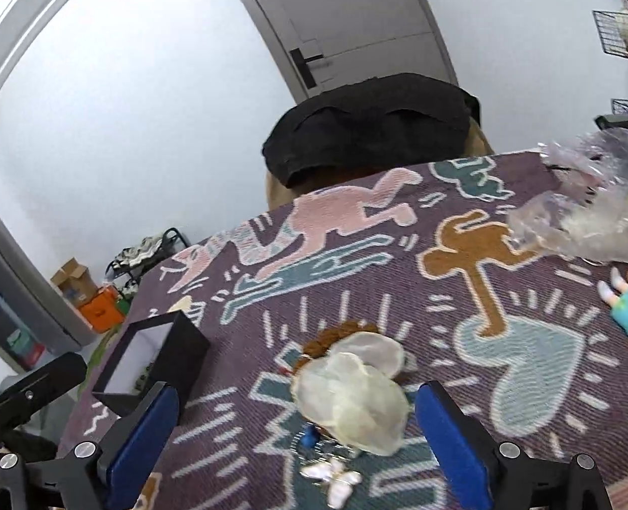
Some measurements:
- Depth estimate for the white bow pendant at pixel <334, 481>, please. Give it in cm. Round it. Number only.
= 16
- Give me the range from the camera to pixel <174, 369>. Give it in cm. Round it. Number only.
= 28
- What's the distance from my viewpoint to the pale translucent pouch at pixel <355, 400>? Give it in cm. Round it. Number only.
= 18
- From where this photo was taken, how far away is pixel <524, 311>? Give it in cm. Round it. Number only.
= 22
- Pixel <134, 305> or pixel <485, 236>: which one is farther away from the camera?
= pixel <134, 305>
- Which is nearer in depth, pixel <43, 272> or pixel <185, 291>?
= pixel <185, 291>
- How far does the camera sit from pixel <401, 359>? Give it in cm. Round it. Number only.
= 21
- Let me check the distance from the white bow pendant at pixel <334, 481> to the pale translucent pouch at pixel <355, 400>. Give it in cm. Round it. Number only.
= 6
